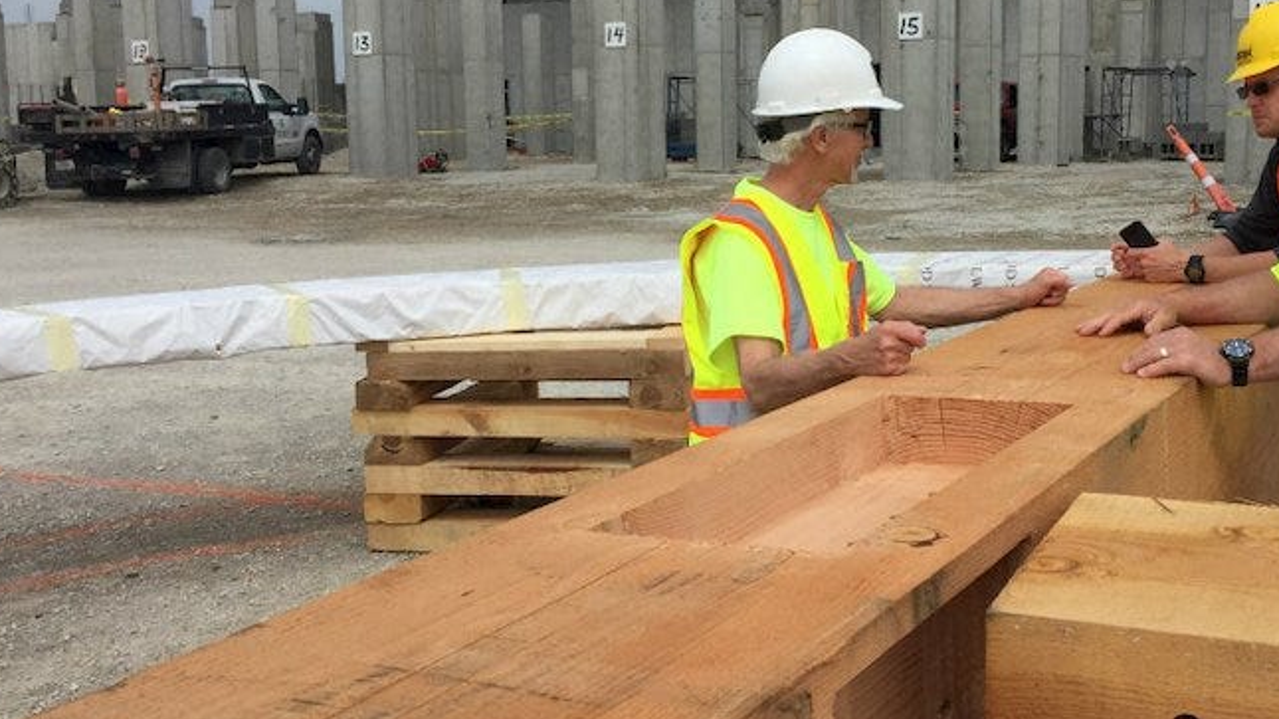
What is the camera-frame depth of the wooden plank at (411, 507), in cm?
563.3
